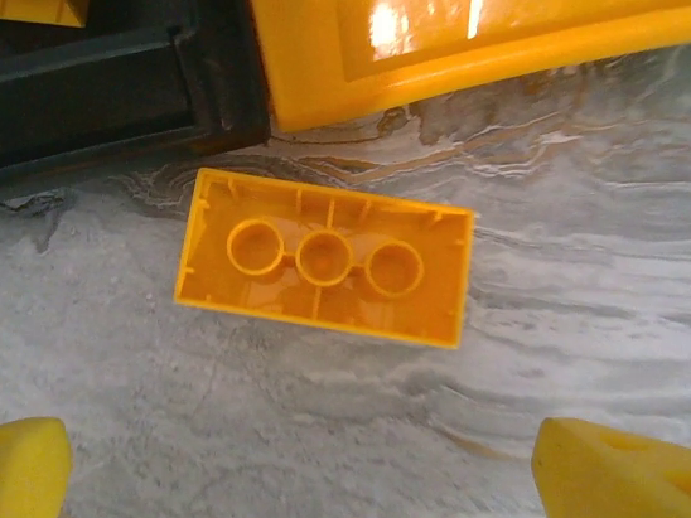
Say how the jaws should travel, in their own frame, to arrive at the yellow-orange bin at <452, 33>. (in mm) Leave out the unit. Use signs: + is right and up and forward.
(+31, +70, +43)
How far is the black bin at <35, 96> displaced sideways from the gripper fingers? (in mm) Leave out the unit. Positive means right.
-54
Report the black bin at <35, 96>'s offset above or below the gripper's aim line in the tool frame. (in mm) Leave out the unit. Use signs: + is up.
+59
